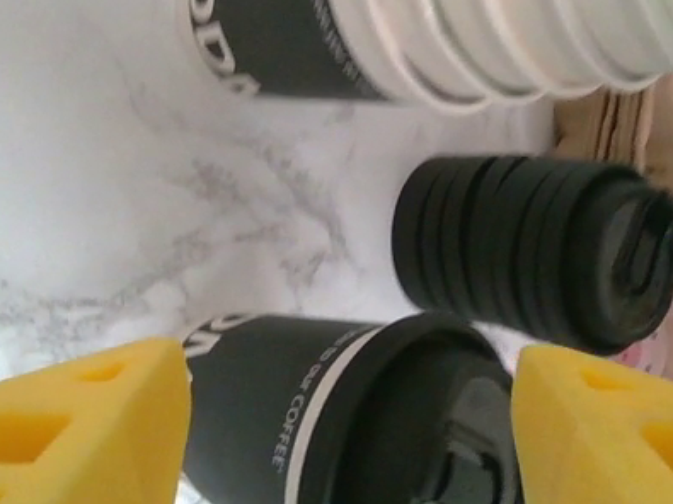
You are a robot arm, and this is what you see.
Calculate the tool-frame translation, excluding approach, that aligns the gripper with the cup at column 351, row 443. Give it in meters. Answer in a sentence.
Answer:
Move the gripper 0.001 meters to the left and 0.067 meters down.
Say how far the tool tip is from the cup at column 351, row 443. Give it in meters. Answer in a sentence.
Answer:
It's 0.078 meters.
